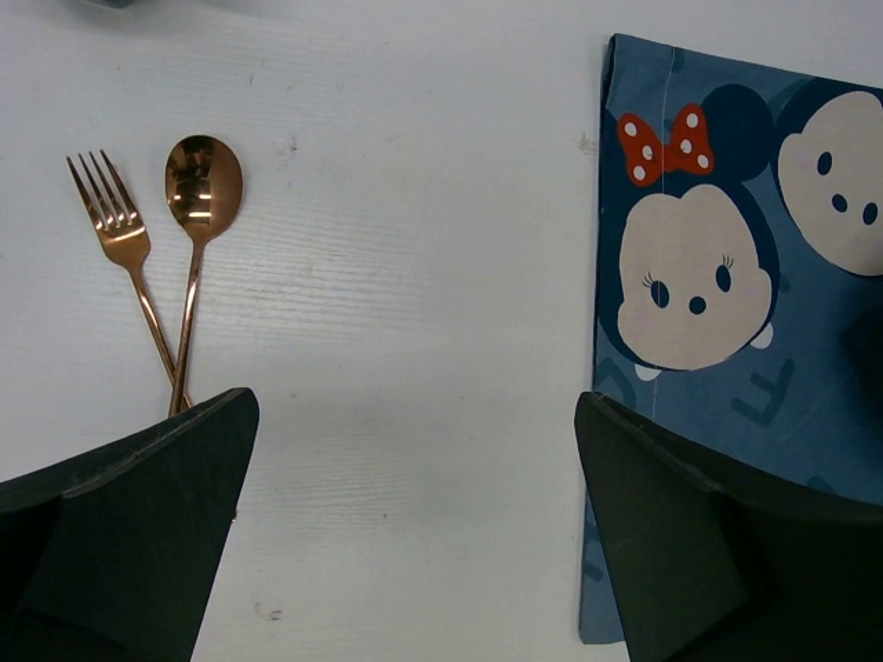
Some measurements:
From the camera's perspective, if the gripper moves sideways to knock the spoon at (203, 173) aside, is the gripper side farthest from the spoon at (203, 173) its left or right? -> right
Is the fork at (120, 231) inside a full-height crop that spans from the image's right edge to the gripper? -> no
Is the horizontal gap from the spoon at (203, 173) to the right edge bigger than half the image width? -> yes
